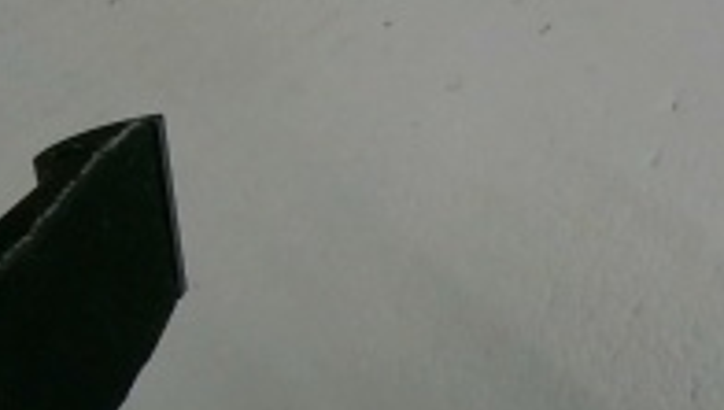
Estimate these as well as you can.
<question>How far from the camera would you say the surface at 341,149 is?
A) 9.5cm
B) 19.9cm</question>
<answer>B) 19.9cm</answer>
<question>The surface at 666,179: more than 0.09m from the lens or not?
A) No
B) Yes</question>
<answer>B) Yes</answer>
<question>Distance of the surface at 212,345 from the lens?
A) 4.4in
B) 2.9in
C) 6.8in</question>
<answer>C) 6.8in</answer>
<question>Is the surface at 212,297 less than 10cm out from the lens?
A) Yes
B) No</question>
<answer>B) No</answer>
